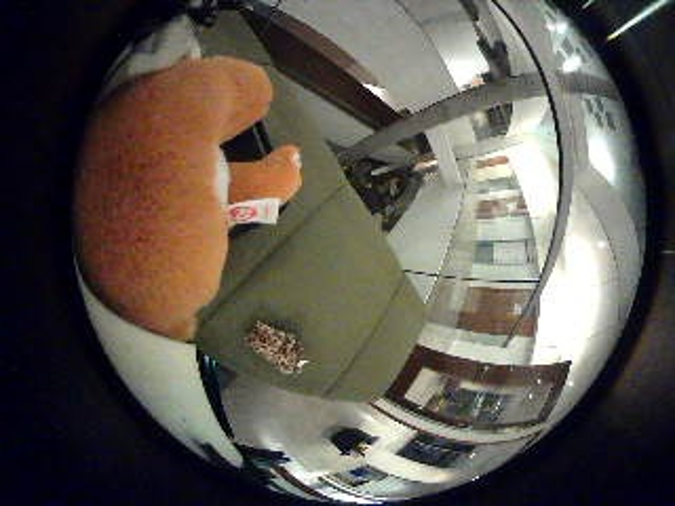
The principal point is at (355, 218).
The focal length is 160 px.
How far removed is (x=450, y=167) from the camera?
14.036 feet

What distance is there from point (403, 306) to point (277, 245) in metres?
0.737

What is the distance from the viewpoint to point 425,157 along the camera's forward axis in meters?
6.162

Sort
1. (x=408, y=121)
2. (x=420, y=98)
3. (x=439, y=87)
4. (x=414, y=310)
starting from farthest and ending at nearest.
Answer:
(x=408, y=121) → (x=420, y=98) → (x=439, y=87) → (x=414, y=310)

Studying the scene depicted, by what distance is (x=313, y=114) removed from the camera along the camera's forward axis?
3.787 meters

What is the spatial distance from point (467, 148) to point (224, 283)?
23.858 feet

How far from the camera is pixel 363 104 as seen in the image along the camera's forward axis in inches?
166.72

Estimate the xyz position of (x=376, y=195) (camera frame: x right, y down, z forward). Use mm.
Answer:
(745, -823, 6357)

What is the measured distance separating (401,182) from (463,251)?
175.60 inches

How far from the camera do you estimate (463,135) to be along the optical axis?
4.888 m

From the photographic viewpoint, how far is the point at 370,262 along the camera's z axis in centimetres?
63.2

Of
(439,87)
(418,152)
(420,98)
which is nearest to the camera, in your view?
(439,87)

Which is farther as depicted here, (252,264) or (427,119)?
(427,119)

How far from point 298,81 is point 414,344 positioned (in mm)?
4895

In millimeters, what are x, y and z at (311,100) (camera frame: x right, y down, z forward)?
(-1175, -2882, 3327)

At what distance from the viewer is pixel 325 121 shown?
4.106 meters

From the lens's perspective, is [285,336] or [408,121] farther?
[408,121]

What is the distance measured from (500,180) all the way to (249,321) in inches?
207.46

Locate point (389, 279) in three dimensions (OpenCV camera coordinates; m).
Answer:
(0.146, 0.301, 0.708)

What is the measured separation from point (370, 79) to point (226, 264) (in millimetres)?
4764

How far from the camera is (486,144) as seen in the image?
469.7 cm

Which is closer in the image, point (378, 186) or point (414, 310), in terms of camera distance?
point (414, 310)

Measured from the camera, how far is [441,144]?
13.355ft
